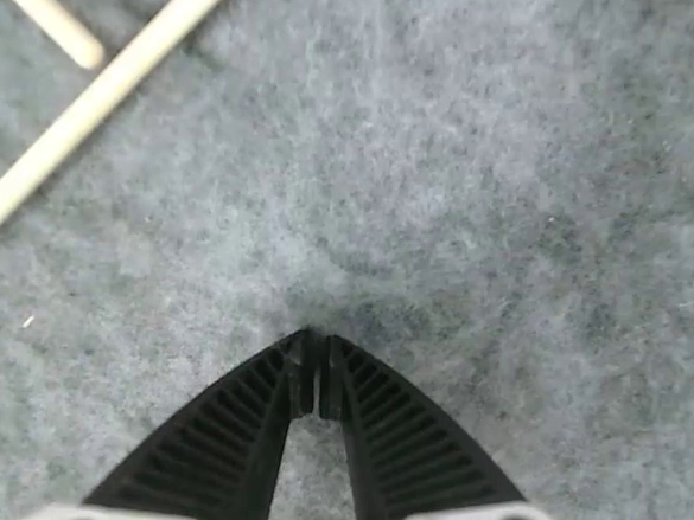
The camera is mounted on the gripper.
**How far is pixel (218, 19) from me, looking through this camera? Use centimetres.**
10.5 cm

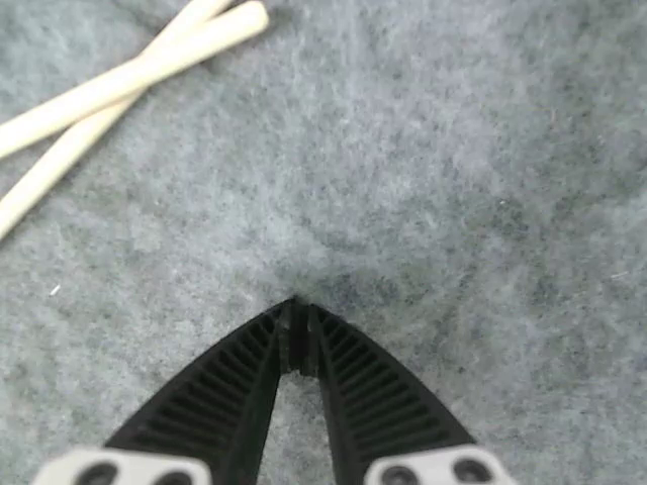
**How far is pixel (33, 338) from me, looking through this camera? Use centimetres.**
11.6 cm

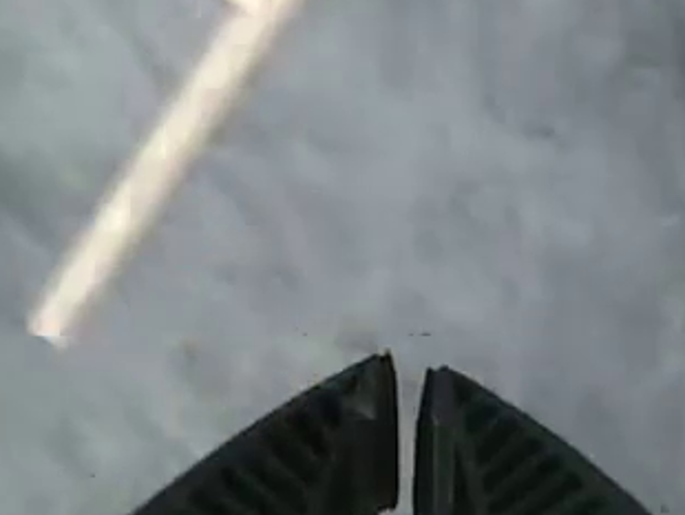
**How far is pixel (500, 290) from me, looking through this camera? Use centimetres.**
20.2 cm

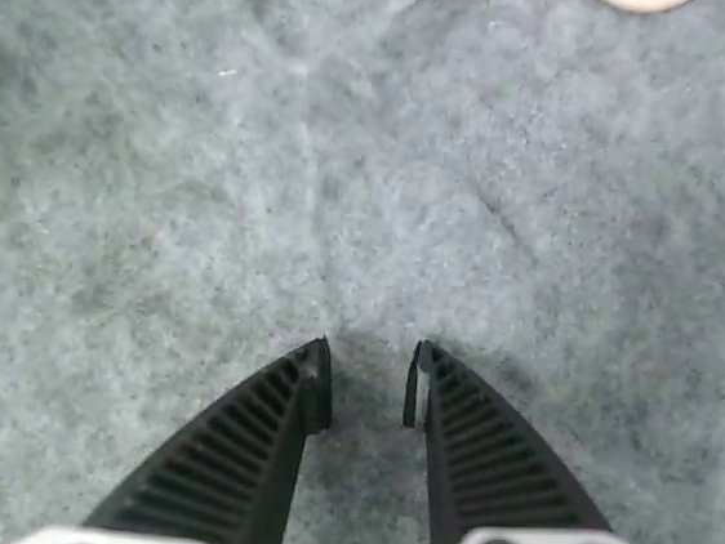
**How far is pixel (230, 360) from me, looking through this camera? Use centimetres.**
12.4 cm

